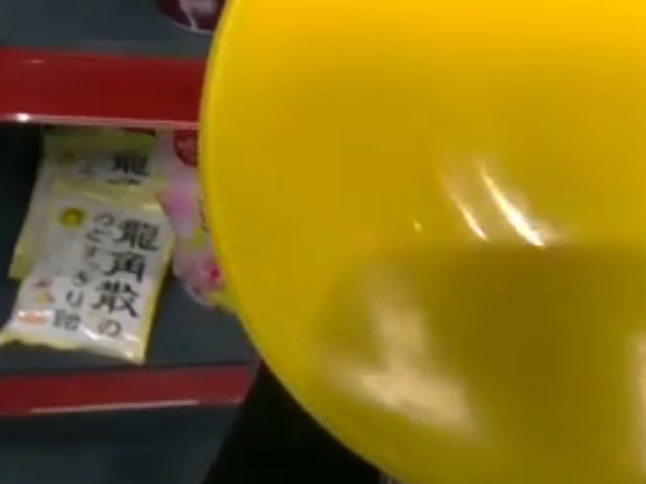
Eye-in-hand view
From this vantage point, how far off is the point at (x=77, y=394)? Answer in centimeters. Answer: 77.5 centimeters.
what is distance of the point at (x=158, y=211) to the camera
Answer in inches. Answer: 32.9 inches.
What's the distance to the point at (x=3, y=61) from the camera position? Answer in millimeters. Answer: 426 millimeters.
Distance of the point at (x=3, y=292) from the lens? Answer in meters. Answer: 0.801 meters.
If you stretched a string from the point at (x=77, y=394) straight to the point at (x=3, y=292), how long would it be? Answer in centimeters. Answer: 12.5 centimeters.
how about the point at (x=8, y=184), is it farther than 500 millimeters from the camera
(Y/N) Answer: Y.
